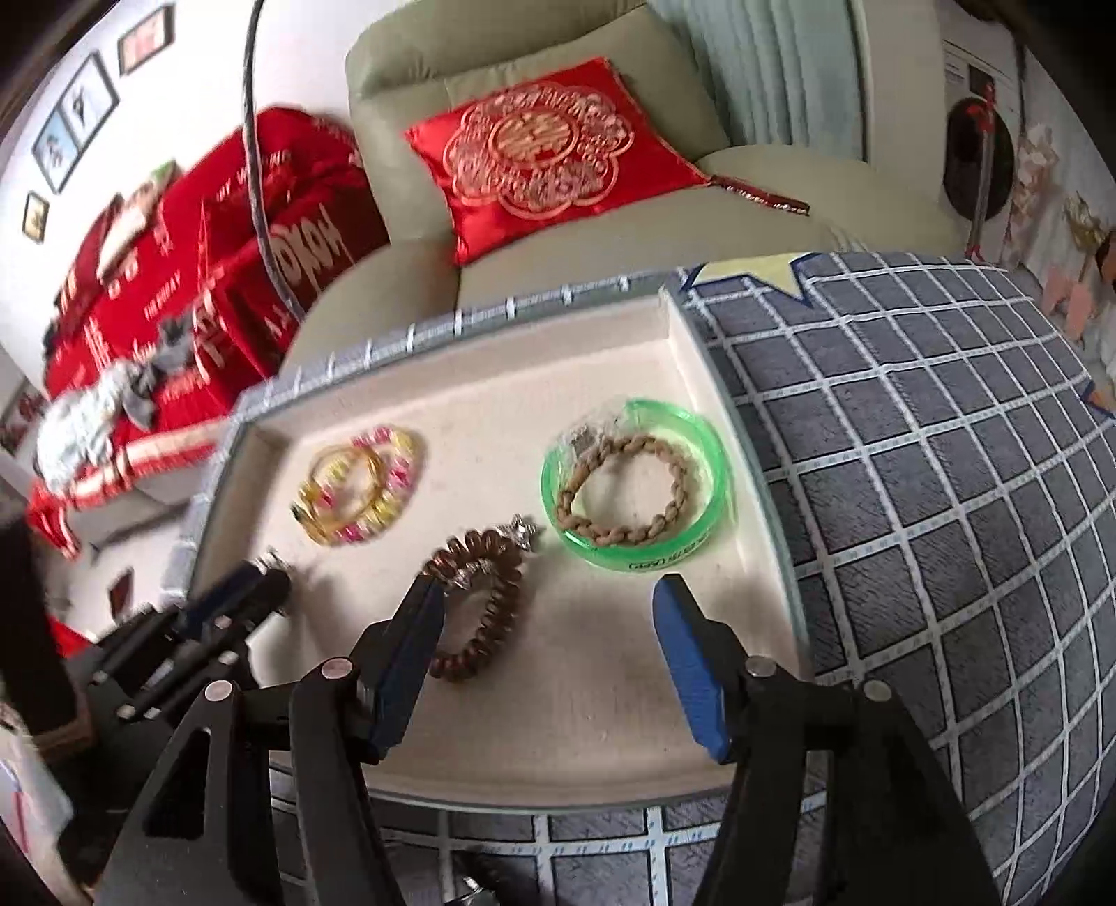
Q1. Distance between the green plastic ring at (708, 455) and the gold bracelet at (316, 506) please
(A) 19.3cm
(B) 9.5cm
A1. A

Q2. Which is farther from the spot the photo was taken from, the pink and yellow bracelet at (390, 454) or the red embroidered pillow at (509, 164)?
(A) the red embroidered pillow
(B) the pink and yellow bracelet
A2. A

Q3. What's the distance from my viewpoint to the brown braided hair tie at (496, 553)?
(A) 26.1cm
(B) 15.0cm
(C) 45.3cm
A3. B

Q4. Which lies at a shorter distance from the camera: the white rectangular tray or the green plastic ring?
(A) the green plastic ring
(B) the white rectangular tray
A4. B

